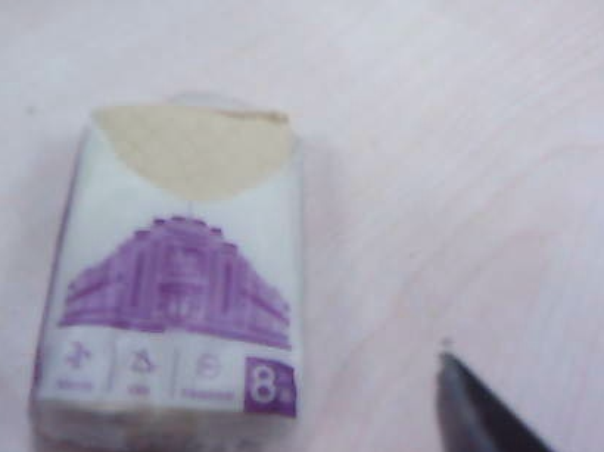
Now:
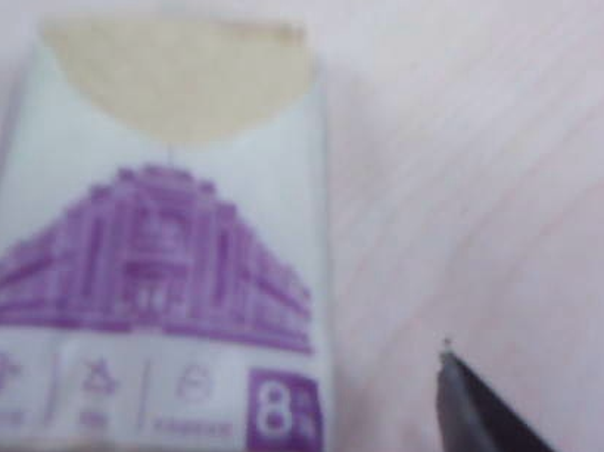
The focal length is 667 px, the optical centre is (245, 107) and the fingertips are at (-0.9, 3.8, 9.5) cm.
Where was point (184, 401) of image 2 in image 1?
[201, 377]
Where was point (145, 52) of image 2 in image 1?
[174, 133]
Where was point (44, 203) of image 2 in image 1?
[103, 241]
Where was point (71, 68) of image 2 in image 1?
[117, 146]
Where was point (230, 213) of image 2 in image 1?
[232, 249]
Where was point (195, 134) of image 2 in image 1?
[207, 193]
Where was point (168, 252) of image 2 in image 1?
[190, 276]
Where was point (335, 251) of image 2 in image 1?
[312, 281]
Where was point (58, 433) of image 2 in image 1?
[116, 397]
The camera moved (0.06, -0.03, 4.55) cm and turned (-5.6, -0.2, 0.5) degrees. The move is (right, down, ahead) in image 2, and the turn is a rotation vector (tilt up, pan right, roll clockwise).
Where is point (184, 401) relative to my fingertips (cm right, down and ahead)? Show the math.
Match in image 1: (201, 377)
Lens distortion: small
Without the rotation = (201, 377) rotated by (5.6, 0.2, -0.5) degrees = (207, 304)
Parallax in y = 304 - 401 = -97 px
Pixels from centre = 304 - 107 = 197 px
Depth = (focal length · move down - pixels from centre · move ahead) / parallax = (667 · (-0.03) - 197 · 4.55) / (-97) = (-20.01 - 896.35) / (-97) = -916.36 / (-97) = 9.4 cm
Right of the camera = (x - centre x) · depth / focal length = (184 - 245) · 9.4 / 667 = -0.9 cm
Down from the camera = (y - centre y) · depth / focal length = (401 - 107) · 9.4 / 667 = 4.1 cm
Offset = (right, down, depth) - fingertips = (-0.9, 4.1, 9.4) - (-0.9, 3.8, 9.5) = (0.0, 0.3, -0.1) cm
Would the fingertips close on that exact spot? yes
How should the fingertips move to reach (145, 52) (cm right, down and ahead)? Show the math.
Match in image 1: (174, 133)
Lens distortion: small
Without the rotation = (174, 133) rotated by (5.6, 0.2, -0.5) degrees = (176, 68)
Parallax in x = 176 - 145 = 31 px
Pixels from centre = 176 - 245 = -69 px
Depth = (focal length · move right - pixels from centre · move ahead) / parallax = (667 · 0.06 - (-69) · 4.55) / 31 = (40.02 - (-313.95)) / 31 = 353.97 / 31 = 11.4 cm
Right of the camera = (x - centre x) · depth / focal length = (145 - 245) · 11.4 / 667 = -1.7 cm
Down from the camera = (y - centre y) · depth / focal length = (52 - 107) · 11.4 / 667 = -0.9 cm
Offset = (right, down, depth) - fingertips = (-1.7, -0.9, 11.4) - (-0.9, 3.8, 9.5) = (-0.8, -4.7, 1.9) cm
Would the fingertips close on that exact spot? no
